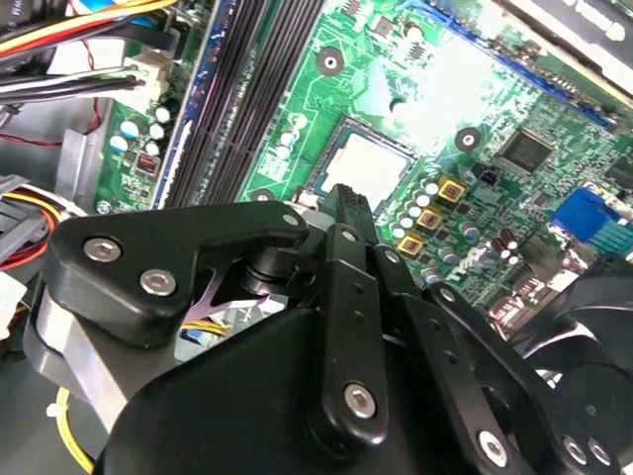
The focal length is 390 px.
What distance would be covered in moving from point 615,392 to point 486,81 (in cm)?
13.5

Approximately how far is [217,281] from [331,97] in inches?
4.45

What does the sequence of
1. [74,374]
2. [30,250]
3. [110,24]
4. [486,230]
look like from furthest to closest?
[486,230]
[30,250]
[110,24]
[74,374]

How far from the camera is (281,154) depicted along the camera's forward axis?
18.6 centimetres

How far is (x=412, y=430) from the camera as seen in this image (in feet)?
0.233

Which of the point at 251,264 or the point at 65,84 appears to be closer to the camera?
the point at 251,264

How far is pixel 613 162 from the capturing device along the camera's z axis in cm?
19.3

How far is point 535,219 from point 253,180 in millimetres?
154

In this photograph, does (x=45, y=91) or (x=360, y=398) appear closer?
(x=360, y=398)

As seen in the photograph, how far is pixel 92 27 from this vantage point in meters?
0.121

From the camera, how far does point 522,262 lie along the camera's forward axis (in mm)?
228

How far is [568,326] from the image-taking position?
180mm

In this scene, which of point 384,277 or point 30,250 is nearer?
point 384,277

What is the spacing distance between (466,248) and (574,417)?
137 mm

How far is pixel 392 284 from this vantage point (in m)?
0.111

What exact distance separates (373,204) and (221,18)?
109 millimetres

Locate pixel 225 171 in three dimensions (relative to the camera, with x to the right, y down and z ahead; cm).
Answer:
(-4.5, -3.1, 19.3)

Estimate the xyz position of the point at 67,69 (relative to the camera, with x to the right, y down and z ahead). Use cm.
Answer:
(-11.1, -7.4, 17.2)

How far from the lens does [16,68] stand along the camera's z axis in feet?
0.410

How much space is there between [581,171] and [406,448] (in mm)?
189

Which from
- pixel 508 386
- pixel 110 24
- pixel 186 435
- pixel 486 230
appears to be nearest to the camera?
pixel 186 435

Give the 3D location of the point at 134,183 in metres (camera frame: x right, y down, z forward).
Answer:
(-0.095, -0.027, 0.203)

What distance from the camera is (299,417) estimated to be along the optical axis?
0.063 meters
